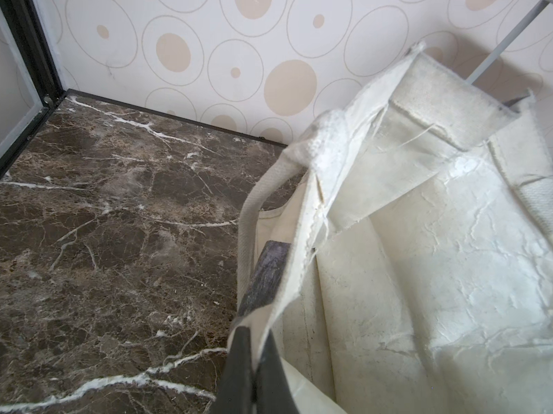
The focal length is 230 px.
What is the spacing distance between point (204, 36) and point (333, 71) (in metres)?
0.241

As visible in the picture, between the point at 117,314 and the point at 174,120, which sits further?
the point at 174,120

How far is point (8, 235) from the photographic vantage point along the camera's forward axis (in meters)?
0.234

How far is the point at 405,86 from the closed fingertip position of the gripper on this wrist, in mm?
162

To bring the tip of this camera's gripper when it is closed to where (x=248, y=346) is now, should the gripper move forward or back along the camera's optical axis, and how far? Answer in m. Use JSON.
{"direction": "back", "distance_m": 0.020}

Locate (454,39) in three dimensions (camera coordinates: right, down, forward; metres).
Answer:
(0.304, -0.272, 0.439)

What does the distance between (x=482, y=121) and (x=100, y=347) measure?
1.202ft

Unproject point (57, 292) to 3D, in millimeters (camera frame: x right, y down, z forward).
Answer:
(-238, 86, 226)

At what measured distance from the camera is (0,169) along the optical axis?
307mm

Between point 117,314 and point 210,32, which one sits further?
point 210,32

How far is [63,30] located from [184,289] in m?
0.437

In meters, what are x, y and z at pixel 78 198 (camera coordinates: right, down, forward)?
(-0.268, -0.011, 0.286)

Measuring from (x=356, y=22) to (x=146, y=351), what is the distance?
531 millimetres

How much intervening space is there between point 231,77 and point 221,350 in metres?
0.422

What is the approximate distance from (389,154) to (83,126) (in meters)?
0.443

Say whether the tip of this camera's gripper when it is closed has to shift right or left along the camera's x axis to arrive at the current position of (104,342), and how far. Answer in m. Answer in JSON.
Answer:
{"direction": "left", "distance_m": 0.167}

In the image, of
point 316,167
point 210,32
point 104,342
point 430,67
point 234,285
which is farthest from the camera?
point 210,32

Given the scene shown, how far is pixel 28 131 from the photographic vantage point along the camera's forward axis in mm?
353

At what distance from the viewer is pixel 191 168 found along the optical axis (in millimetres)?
386

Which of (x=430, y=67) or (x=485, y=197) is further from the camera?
(x=485, y=197)

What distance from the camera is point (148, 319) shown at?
0.247 meters

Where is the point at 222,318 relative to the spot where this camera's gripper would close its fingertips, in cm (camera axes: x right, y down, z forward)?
(-5.6, 7.8, 18.6)

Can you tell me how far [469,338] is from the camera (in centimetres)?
22.4

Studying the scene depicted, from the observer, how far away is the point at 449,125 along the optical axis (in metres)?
0.169

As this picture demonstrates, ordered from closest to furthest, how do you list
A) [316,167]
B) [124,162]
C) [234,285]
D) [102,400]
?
1. [316,167]
2. [102,400]
3. [234,285]
4. [124,162]

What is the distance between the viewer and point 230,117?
1.617 ft

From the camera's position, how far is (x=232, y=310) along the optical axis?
0.949 feet
